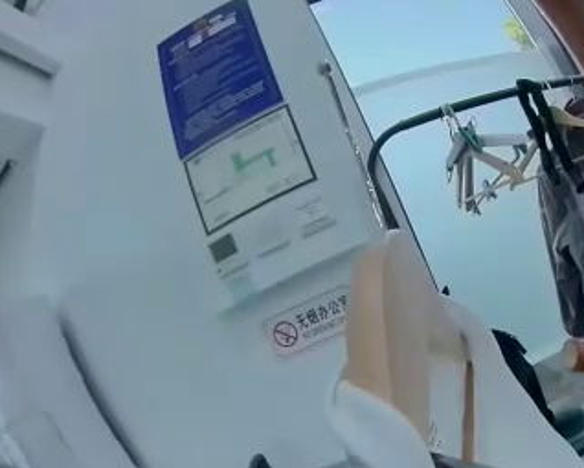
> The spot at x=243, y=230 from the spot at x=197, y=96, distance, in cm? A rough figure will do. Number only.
40
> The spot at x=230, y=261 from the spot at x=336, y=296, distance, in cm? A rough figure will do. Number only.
26
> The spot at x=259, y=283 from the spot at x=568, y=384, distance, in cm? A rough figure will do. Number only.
147
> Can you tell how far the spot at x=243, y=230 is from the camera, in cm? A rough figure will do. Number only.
69
